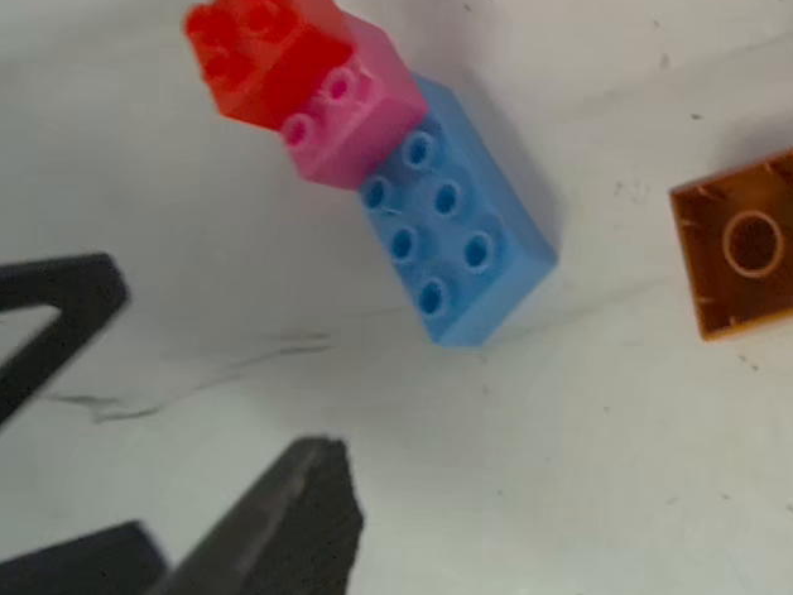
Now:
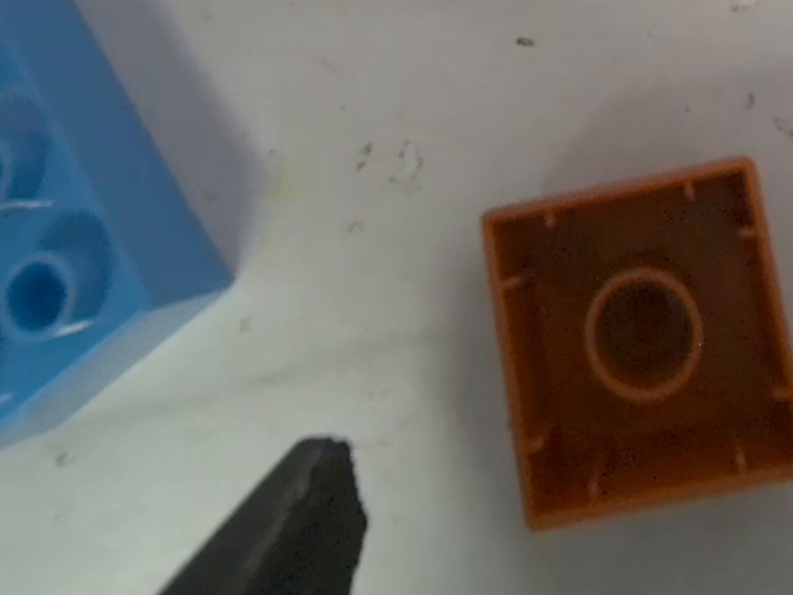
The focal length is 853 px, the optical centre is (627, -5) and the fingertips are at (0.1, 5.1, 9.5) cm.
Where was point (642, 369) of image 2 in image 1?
[753, 261]
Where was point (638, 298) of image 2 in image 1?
[749, 226]
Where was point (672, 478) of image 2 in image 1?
[772, 311]
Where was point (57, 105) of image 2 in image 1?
[474, 168]
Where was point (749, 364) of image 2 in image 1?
out of view
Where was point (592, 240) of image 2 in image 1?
[725, 201]
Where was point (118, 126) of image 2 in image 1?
[499, 181]
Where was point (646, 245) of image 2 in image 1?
[752, 201]
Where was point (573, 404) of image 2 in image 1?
[722, 281]
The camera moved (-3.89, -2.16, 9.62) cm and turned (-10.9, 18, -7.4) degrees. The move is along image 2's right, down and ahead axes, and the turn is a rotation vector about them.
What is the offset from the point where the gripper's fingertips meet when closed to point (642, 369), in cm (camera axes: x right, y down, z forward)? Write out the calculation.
In image 1: (753, 261)
Lens distortion: small
With the camera's turn undone = (753, 261) rotated by (10.9, -18, 7.4) degrees = (459, 88)
Disparity in y = 88 − 369 = -281 px
Pixels from centre = 88 − (-5) = 93 px
Depth = (focal length × move down − pixels from centre × move ahead) ÷ disparity = (853 × (-2.16) − 93 × 9.62) ÷ (-281) = (-1842.48 − 894.66) ÷ (-281) = -2737.14 ÷ (-281) = 9.7 cm
Right of the camera ≈ 0.2 cm
Down from the camera ≈ 4.0 cm
Offset = (right, down, depth) − fingertips = (0.2, 4.0, 9.7) − (0.1, 5.1, 9.5) = (0.1, -1.1, 0.2) cm
Would closing now pinch that exact spot? maybe
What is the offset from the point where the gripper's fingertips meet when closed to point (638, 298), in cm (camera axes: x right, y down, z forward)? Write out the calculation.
In image 1: (749, 226)
Lens distortion: small
With the camera's turn undone = (749, 226) rotated by (10.9, -18, 7.4) degrees = (459, 55)
Disparity in y = 55 − 298 = -243 px
Pixels from centre = 55 − (-5) = 60 px
Depth = (focal length × move down − pixels from centre × move ahead) ÷ disparity = (853 × (-2.16) − 60 × 9.62) ÷ (-243) = (-1842.48 − 577.2) ÷ (-243) = -2419.68 ÷ (-243) = 10.0 cm
Right of the camera ≈ 0.1 cm
Down from the camera ≈ 3.3 cm
Offset = (right, down, depth) − fingertips = (0.1, 3.3, 10.0) − (0.1, 5.1, 9.5) = (0.0, -1.8, 0.5) cm
Would closing now pinch that exact spot? maybe
